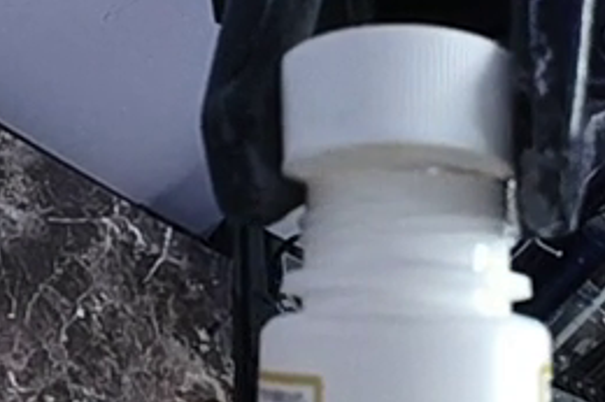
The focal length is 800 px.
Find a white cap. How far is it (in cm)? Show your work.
Pixel: (371, 94)
Edges: (282, 104), (510, 99)
Apparent size = √((510 - 282)² + (104 - 99)²) = 228 px
Physical size ≈ 2.4 cm
Depth = focal length × physical size / apparent size = 800 × 2.4 / 228 = 8.4 cm
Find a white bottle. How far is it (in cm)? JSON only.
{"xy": [408, 379], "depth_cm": 7.5}
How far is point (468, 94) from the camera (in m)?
0.082
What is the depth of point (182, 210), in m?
0.769
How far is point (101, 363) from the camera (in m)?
0.486
